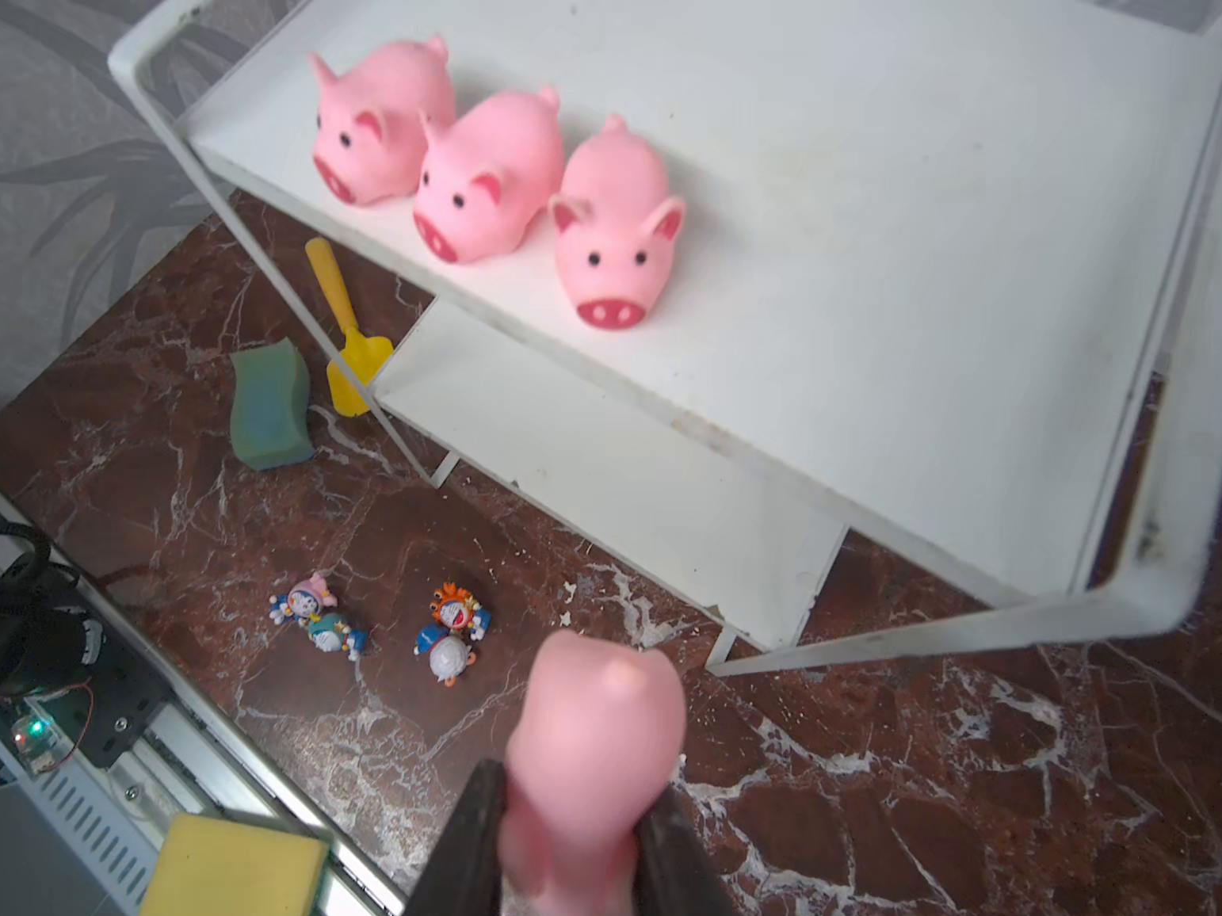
> If an object sitting exactly at the photo's centre swapped places with the pink pig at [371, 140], which way would the pink pig move, right or left?
right
> With the camera turning rightward, would whatever is at the centre of the current view leave the shot later or earlier than the green sponge?
later
